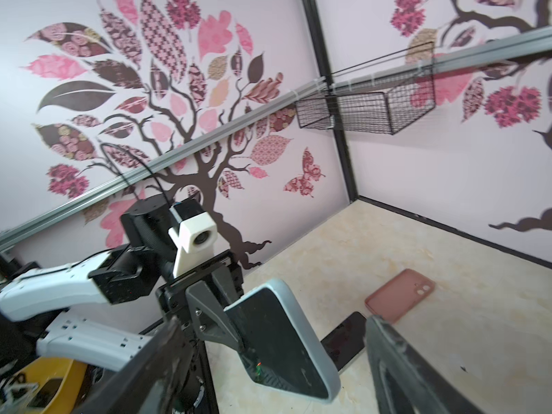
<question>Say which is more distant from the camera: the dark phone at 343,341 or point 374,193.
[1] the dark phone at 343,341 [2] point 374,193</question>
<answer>2</answer>
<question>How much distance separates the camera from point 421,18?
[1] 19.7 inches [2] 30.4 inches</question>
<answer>1</answer>
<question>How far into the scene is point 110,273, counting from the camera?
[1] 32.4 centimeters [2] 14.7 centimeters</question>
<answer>1</answer>
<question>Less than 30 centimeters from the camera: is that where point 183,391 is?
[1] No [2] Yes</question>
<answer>1</answer>
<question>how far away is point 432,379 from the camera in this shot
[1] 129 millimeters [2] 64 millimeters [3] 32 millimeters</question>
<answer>2</answer>
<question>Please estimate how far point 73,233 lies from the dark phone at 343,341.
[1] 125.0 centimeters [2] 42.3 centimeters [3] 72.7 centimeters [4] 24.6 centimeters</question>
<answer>3</answer>
